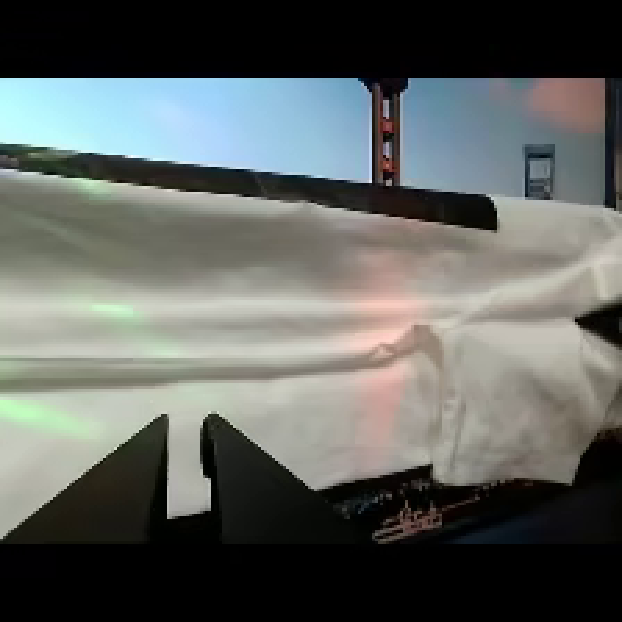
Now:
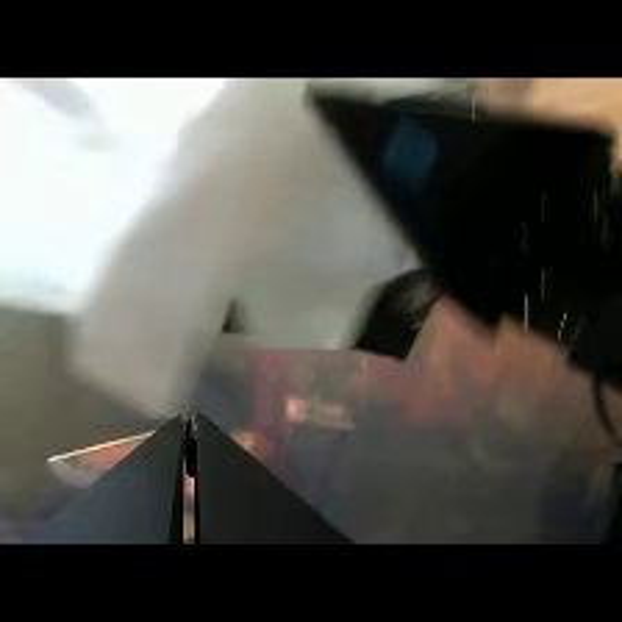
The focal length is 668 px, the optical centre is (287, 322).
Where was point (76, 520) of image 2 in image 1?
on the gripper
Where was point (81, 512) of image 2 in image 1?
on the gripper
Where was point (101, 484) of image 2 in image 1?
on the gripper
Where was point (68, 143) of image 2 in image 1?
out of view
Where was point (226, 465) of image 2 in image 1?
on the gripper
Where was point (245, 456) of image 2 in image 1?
on the gripper
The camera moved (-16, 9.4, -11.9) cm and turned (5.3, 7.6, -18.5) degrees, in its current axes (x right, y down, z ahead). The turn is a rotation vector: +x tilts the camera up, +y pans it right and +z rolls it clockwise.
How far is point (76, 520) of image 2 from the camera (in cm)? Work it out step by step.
Same point in image 1: it moves with the camera, so can't triangulate
Depth ≈ 10.4 cm
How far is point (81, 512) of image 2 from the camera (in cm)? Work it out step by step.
Same point in image 1: it moves with the camera, so can't triangulate
Depth ≈ 10.7 cm
